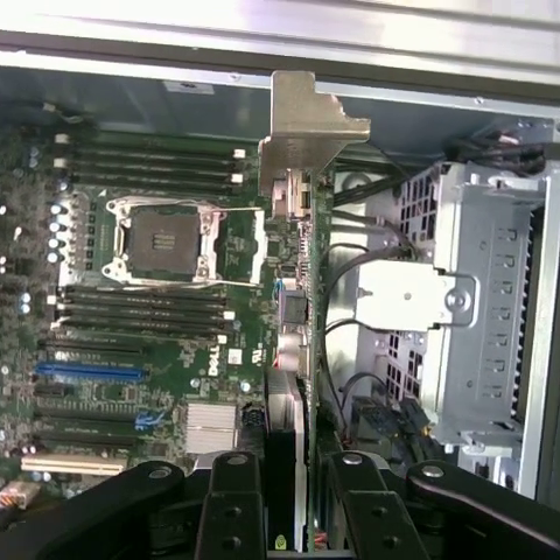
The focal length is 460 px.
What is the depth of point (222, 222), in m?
0.40
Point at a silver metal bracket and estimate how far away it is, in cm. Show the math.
Pixel: (404, 296)
Opposite edges: (358, 293), (475, 300)
Apparent size = √((475 − 358)² + (300 − 293)²) = 117 px
True size ≈ 8.4 cm
Distance = focal length × true size ÷ apparent size = 460 × 8.4 ÷ 117 = 33.0 cm
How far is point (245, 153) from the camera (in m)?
0.39
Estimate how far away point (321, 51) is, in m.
0.41
